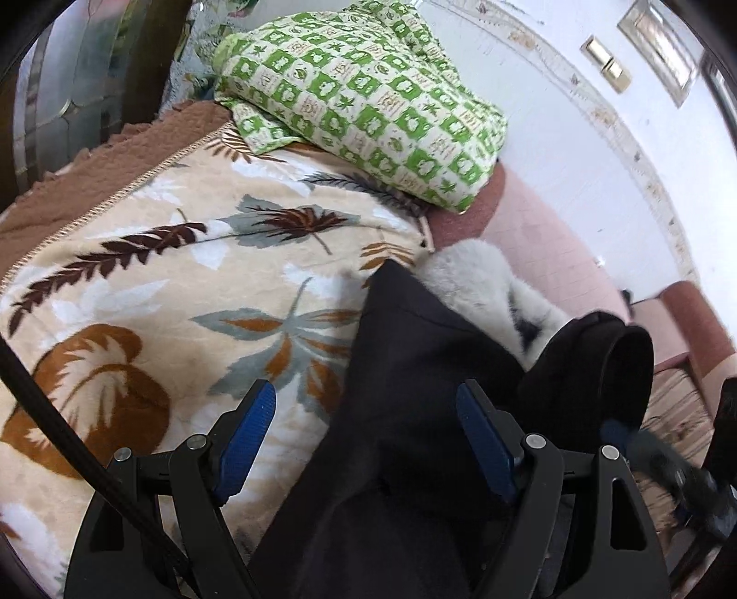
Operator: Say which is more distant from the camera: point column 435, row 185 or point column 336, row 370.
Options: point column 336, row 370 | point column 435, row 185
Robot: point column 435, row 185
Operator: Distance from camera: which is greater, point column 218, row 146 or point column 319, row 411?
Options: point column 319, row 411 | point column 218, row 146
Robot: point column 218, row 146
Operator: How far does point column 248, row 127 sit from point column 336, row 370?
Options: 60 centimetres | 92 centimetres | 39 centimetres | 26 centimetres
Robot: 39 centimetres
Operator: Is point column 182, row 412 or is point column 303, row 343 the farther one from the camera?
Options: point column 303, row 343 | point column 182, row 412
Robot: point column 303, row 343
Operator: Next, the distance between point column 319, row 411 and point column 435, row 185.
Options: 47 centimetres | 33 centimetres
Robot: 33 centimetres
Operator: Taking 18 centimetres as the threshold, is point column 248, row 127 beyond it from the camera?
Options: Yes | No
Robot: Yes
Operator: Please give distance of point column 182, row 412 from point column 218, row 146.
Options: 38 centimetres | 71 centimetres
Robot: 38 centimetres
